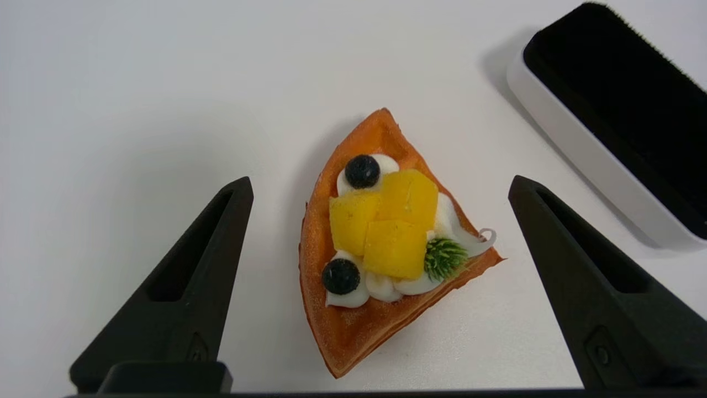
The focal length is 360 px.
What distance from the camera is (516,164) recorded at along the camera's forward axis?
19.2 centimetres

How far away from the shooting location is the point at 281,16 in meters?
0.217

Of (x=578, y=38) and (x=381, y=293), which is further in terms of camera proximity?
(x=578, y=38)

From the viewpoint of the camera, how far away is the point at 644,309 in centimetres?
7.1

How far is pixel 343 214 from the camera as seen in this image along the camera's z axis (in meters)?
0.125

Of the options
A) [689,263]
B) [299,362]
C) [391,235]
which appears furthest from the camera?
[689,263]

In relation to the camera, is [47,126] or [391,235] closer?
[391,235]

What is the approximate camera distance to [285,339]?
0.159 metres

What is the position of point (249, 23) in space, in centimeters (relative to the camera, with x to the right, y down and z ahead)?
(-6.6, -10.9, 21.4)

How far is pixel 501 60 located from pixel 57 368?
0.274 m

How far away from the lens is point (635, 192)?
0.545 ft

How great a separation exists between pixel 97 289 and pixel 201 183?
0.066 meters

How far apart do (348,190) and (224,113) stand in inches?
4.01

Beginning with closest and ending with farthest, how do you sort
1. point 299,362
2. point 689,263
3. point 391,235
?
point 391,235, point 299,362, point 689,263

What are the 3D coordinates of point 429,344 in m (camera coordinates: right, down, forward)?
(0.032, 0.063, 0.161)

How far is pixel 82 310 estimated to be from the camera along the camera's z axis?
0.519ft

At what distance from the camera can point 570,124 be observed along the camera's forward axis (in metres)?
0.175

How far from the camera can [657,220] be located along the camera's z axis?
0.539 ft

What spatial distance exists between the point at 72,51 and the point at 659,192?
0.316 metres

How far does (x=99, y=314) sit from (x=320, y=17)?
0.198 meters

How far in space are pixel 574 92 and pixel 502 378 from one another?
0.462 feet

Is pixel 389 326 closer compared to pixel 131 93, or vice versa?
pixel 389 326

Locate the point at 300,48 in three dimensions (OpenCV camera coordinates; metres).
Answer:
(-0.035, -0.092, 0.210)
